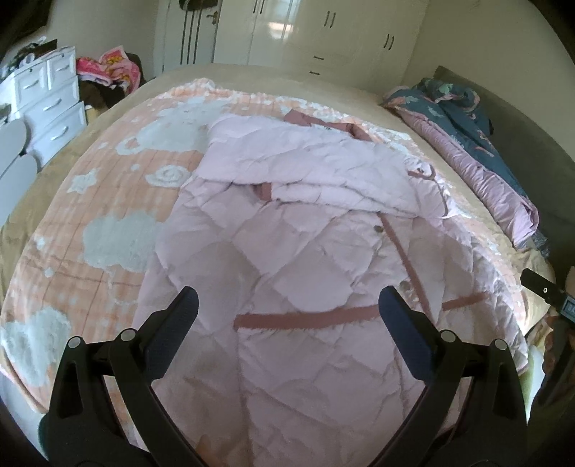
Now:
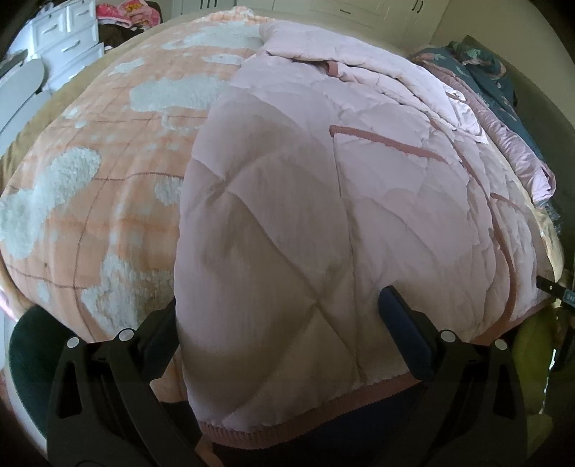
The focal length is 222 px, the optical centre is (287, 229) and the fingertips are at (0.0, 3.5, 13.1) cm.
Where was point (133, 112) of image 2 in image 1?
[87, 266]
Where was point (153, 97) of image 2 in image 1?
[102, 246]
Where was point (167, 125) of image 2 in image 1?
[112, 296]
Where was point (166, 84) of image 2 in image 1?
[111, 224]
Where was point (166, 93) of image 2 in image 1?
[112, 241]
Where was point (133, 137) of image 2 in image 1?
[90, 304]
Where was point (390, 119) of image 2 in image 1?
[314, 271]
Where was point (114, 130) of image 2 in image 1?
[75, 289]
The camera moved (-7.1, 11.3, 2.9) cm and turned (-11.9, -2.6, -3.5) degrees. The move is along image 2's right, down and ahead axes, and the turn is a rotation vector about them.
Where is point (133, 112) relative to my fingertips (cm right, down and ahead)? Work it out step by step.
In image 1: (87, 266)
Lens distortion: too large to triangulate
Depth ~ 16.4 cm
Right of the camera ~ -15.9 cm
Down from the camera ~ -12.0 cm
Offset = (right, down, depth) - fingertips = (-15.9, -12.0, 16.4) - (0.0, 3.5, 13.1) = (-15.9, -15.5, 3.3) cm
Between the fingers? no
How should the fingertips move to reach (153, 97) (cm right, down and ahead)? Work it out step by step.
In image 1: (102, 246)
Lens distortion: too large to triangulate
Depth ~ 18.1 cm
Right of the camera ~ -14.9 cm
Down from the camera ~ -14.6 cm
Offset = (right, down, depth) - fingertips = (-14.9, -14.6, 18.1) - (0.0, 3.5, 13.1) = (-14.9, -18.1, 5.0) cm
Between the fingers? no
